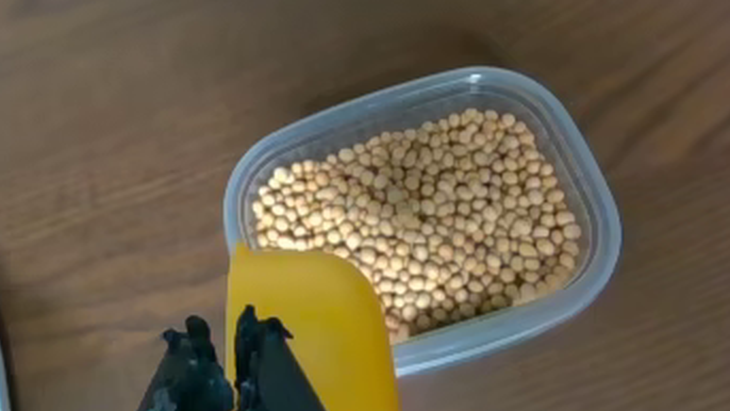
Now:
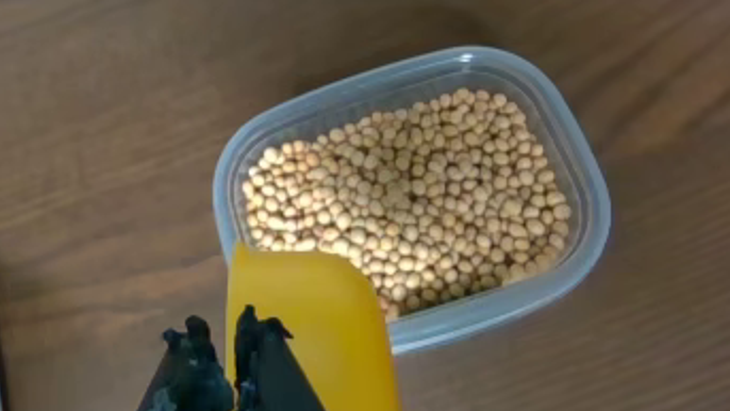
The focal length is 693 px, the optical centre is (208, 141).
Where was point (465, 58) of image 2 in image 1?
[472, 79]
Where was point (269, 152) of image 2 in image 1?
[279, 171]
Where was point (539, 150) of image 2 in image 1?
[548, 169]
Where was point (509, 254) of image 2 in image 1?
[520, 274]
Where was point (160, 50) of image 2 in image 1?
[170, 69]
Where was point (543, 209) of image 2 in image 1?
[553, 229]
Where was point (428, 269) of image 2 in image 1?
[439, 289]
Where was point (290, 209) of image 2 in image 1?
[300, 229]
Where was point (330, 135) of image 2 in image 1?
[340, 154]
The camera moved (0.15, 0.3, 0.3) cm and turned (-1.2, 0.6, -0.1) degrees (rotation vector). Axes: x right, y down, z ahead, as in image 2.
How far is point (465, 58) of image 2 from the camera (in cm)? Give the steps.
Same point in image 1: (472, 79)
Lens distortion: small
With the camera's turn undone = (472, 79) rotated by (1.2, -0.6, 0.1) degrees = (464, 65)
Disparity in y = 65 - 58 = 7 px, too small to triangulate
Estimated depth ≈ 31.2 cm
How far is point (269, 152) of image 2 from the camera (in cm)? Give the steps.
Same point in image 1: (279, 171)
Lens distortion: small
With the camera's turn undone = (279, 171) rotated by (1.2, -0.6, 0.1) degrees = (272, 157)
Disparity in y = 157 - 152 = 5 px, too small to triangulate
Estimated depth ≈ 33.3 cm
